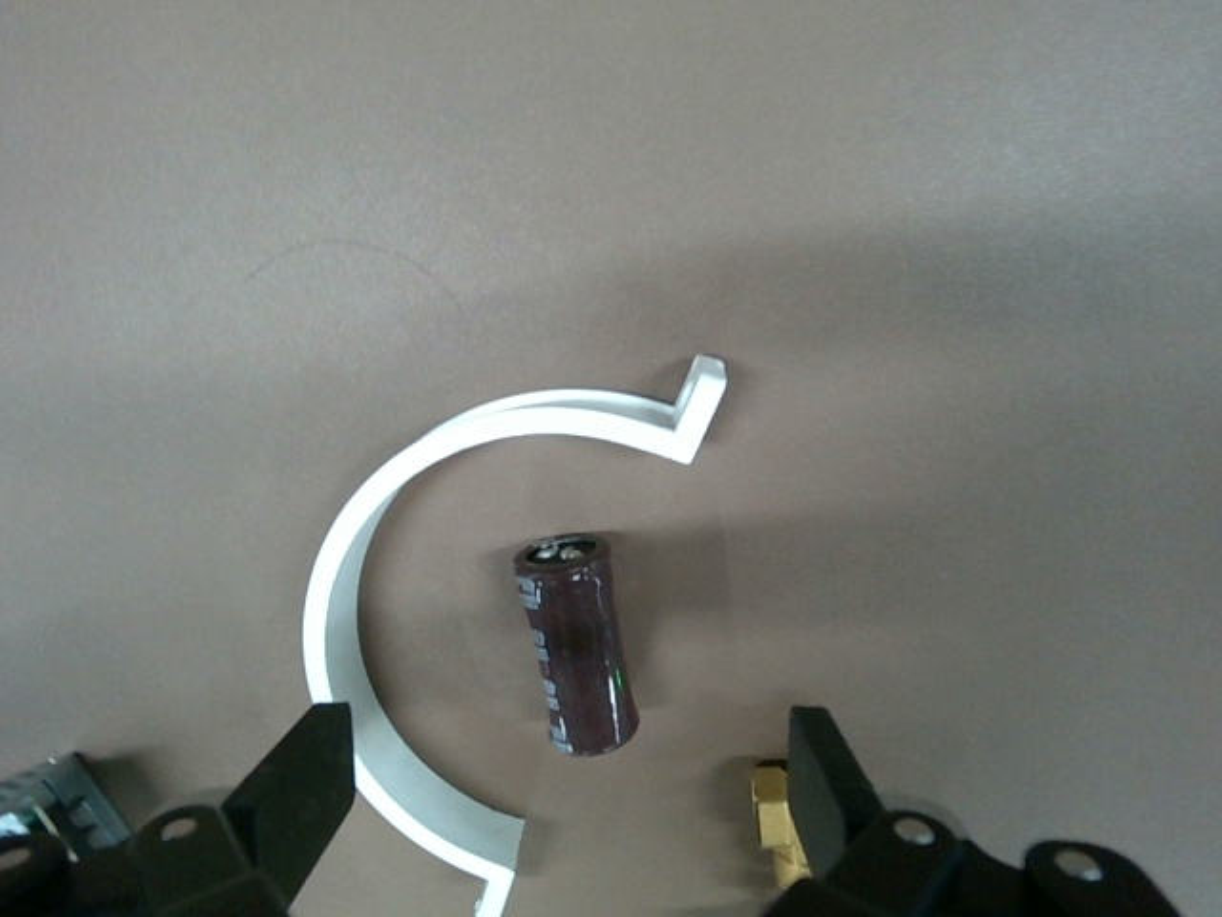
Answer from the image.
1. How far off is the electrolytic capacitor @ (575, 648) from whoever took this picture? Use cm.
Maybe 21.5 cm.
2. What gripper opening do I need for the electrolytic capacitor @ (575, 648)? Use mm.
25 mm wide.
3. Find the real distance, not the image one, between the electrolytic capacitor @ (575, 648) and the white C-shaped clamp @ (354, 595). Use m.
0.079 m or so.
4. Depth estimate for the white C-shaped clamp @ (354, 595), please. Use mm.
Looks like 240 mm.
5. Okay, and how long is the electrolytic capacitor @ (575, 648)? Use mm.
Looks like 67 mm.
